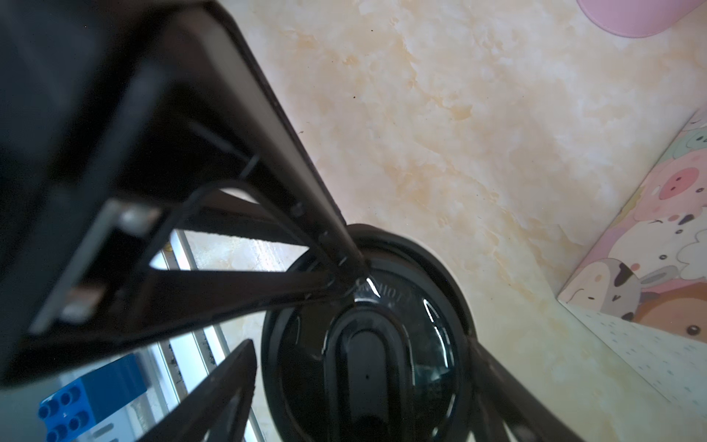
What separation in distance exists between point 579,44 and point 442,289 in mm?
285

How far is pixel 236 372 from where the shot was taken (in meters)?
0.080

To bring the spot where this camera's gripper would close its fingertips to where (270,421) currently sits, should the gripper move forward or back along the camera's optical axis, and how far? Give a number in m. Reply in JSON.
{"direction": "forward", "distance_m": 0.107}

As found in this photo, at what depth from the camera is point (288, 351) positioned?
0.286 feet

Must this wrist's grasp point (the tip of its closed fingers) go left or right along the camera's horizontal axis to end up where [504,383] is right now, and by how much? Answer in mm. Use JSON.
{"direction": "right", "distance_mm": 43}

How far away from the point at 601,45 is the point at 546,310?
0.238 meters

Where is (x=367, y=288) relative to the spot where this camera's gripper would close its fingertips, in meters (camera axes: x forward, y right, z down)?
(-0.005, 0.005, -0.024)

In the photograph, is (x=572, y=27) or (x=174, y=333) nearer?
(x=174, y=333)

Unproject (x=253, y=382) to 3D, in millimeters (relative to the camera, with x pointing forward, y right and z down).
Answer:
(93, -39, 61)

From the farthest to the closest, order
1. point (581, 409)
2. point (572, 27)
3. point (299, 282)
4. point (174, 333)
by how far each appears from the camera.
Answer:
point (572, 27), point (581, 409), point (299, 282), point (174, 333)

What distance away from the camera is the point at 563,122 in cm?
22.6

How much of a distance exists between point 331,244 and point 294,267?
1.54 inches

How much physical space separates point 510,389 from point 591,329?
0.667ft

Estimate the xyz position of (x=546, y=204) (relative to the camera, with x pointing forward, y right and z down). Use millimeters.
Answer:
(217, 166, -5)

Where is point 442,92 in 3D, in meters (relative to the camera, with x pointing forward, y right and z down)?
(0.232, 0.080, -0.103)

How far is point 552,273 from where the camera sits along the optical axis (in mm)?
209

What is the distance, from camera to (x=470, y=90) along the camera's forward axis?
0.232m

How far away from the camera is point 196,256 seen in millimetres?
219

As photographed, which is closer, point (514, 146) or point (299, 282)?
point (299, 282)

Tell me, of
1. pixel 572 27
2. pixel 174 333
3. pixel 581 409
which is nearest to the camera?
pixel 174 333

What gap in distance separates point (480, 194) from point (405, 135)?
0.273 ft

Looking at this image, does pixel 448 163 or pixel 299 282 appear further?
pixel 448 163

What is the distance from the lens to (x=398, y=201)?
22.1cm

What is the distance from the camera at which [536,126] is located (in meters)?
0.226

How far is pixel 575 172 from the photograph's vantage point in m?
0.220

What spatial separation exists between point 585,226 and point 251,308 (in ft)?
0.884

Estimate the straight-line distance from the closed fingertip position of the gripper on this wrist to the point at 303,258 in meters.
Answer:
0.039
